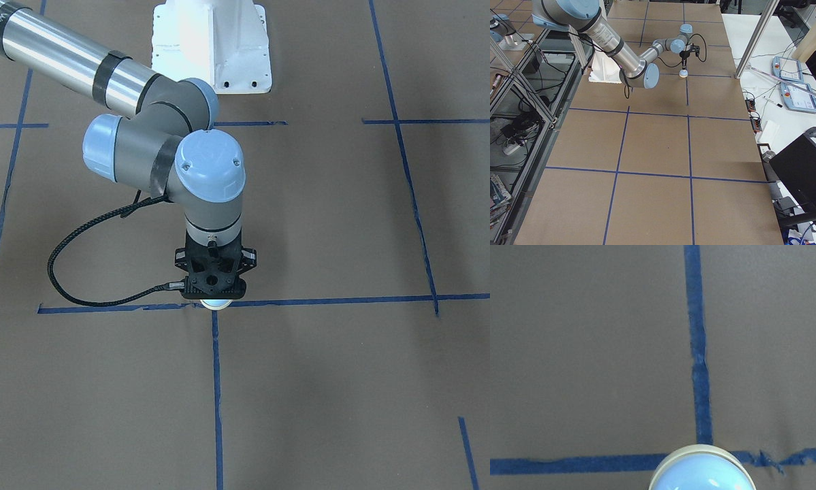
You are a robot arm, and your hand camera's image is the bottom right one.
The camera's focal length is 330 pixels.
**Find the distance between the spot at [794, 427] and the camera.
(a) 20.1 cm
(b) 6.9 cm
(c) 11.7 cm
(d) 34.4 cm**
(a) 20.1 cm

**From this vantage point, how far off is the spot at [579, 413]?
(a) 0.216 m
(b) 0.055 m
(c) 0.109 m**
(a) 0.216 m

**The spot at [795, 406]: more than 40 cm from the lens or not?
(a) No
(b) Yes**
(a) No

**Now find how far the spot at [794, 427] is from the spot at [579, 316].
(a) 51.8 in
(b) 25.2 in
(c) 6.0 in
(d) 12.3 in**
(c) 6.0 in

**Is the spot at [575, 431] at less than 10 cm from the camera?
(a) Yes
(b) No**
(b) No

